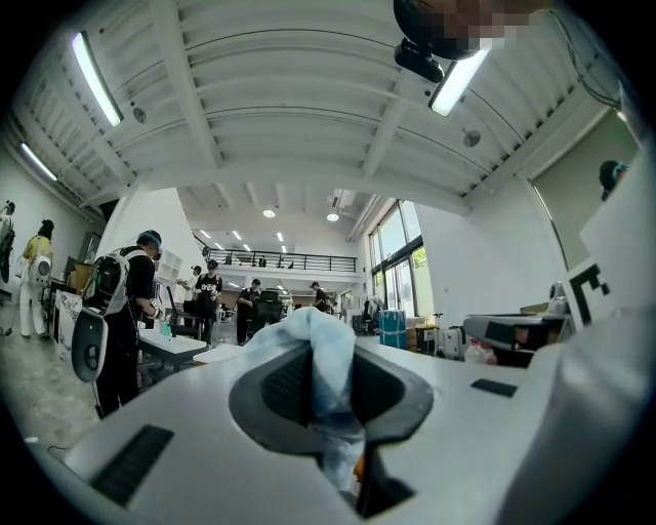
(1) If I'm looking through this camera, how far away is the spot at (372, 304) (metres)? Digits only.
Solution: 5.78
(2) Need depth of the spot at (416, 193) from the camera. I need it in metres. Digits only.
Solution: 1.94
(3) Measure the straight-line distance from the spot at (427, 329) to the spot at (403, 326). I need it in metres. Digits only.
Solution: 0.52
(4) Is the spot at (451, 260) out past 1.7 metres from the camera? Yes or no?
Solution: yes
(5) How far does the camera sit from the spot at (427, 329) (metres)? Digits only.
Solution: 2.69
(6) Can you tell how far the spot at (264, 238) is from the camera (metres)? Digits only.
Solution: 6.80
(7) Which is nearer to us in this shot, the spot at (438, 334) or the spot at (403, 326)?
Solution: spot at (438, 334)
